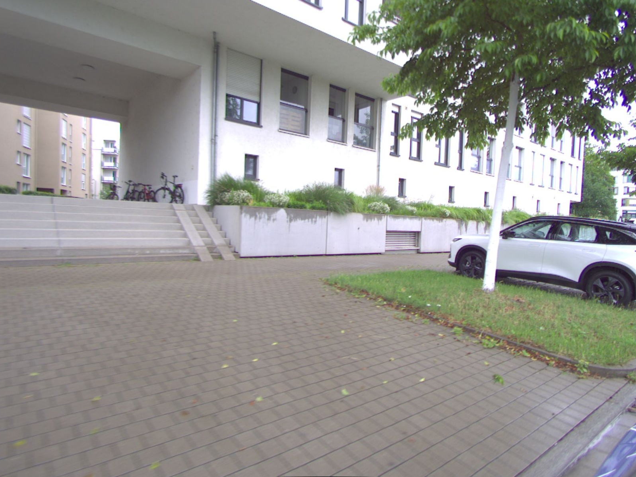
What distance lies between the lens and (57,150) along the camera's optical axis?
1948 inches

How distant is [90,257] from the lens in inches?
326

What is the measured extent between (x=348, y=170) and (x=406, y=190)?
398cm

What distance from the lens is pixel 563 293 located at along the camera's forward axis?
766 cm

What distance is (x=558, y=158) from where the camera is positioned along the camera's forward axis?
3050 cm

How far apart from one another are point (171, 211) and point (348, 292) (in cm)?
633

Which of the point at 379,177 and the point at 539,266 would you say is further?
the point at 379,177

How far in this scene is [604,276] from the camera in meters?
7.43

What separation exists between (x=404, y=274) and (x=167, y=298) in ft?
15.9

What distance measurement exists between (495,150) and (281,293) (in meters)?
22.2

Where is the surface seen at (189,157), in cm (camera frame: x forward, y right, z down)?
(1326, -431, -260)

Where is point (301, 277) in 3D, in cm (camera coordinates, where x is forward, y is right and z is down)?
(788, -32, 75)

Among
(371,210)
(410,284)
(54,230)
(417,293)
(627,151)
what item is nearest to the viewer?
(417,293)

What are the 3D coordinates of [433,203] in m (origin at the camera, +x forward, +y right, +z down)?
(16.83, 4.94, -1.44)

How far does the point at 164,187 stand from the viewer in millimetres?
13775

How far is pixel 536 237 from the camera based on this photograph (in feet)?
27.7

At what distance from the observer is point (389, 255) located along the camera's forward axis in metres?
13.3

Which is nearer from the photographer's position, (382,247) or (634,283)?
(634,283)

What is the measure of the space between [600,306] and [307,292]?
495 cm

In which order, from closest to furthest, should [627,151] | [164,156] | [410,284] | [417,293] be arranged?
[417,293]
[410,284]
[164,156]
[627,151]

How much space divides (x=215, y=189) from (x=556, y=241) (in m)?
8.72

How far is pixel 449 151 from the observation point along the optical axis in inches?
839
